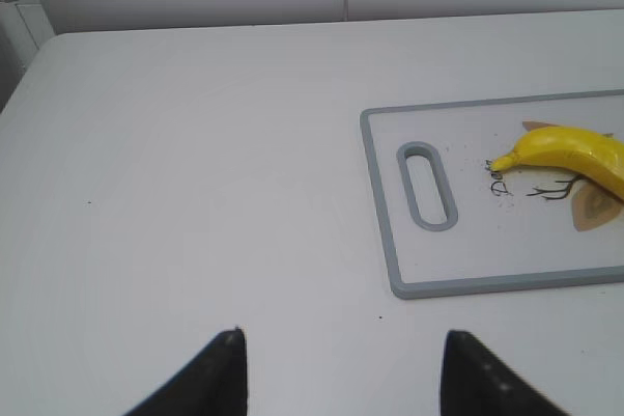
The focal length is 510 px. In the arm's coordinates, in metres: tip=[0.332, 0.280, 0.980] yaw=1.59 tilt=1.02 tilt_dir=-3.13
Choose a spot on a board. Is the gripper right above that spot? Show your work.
Board: at (386, 208)
Where the gripper would land: below the image
Offset right in the image ≈ 0.043 m
Offset up in the image ≈ 0.241 m
Image right, in the arm's axes = (cos(yaw), sin(yaw)) = (cos(1.59), sin(1.59)) = (-0.019, 1.000)
Image up, in the arm's axes = (-sin(yaw), cos(yaw)) = (-1.000, -0.019)
Move = offset right * image right + offset up * image up = 0.043 * (-0.019, 1.000) + 0.241 * (-1.000, -0.019) = (-0.242, 0.038) m
Target = tip + move = (0.332, 0.280) + (-0.242, 0.038) = (0.090, 0.318) m
Length of the move = sqrt((-0.242)^2 + 0.038^2) = 0.245 m
Lined up (within 0.02 m)? 0.245 >= 0.02, so no
